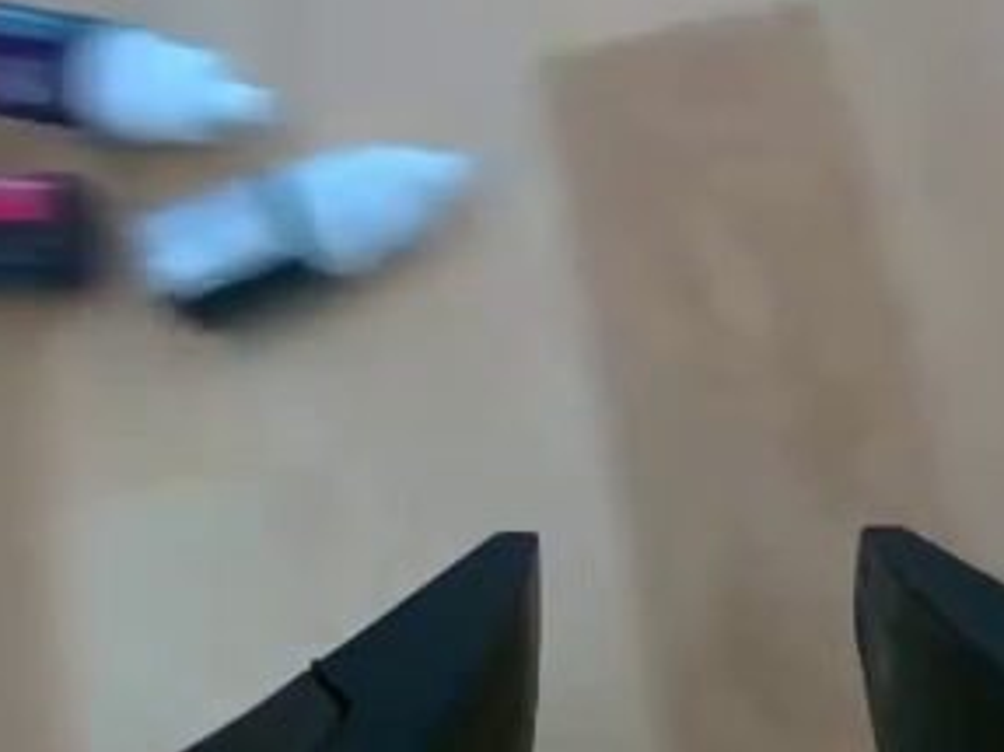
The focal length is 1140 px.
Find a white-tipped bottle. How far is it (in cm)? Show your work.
Pixel: (302, 225)
Edges: (146, 282), (469, 167)
Size in the image = sqrt((469 - 146)**2 + (282 - 167)**2) = 343 px
Actual size ~ 5.1 cm
Depth = focal length * actual size / size in the image = 1140 * 5.1 / 343 = 17.0 cm
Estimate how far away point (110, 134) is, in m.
0.182
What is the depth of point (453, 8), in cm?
19.0
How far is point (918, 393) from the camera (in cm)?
16.9
